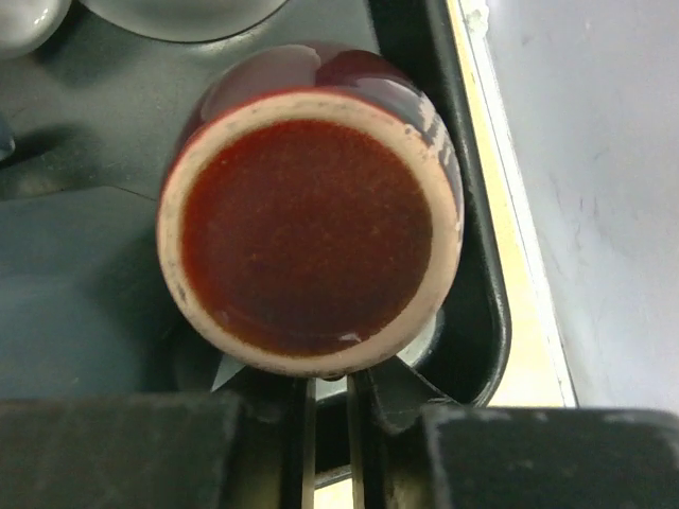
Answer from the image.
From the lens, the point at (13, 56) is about 11.6 centimetres away.
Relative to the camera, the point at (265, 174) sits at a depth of 6.7 centimetres.
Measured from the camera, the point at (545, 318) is 22.1 centimetres away.
